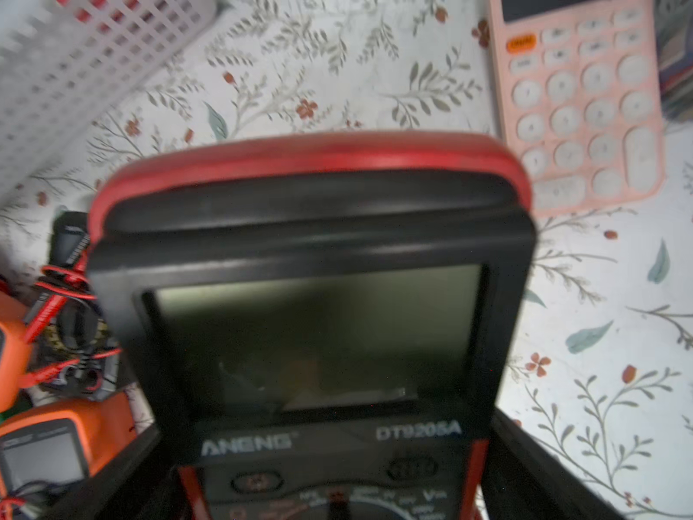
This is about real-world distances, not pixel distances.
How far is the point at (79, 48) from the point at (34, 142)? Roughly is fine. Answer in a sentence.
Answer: The distance separating the point at (79, 48) and the point at (34, 142) is roughly 0.08m.
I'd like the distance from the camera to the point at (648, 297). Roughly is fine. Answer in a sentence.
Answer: The camera sees the point at (648, 297) at a depth of 0.20m.
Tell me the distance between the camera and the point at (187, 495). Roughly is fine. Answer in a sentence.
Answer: The distance between the camera and the point at (187, 495) comes out to 0.07m.
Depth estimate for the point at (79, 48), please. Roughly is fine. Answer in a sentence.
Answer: From the viewpoint of this photo, the point at (79, 48) is 0.16m away.
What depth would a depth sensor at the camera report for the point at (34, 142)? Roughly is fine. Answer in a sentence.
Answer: Measured from the camera, the point at (34, 142) is 0.20m away.
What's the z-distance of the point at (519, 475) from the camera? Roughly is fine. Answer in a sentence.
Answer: The point at (519, 475) has a depth from the camera of 0.07m.
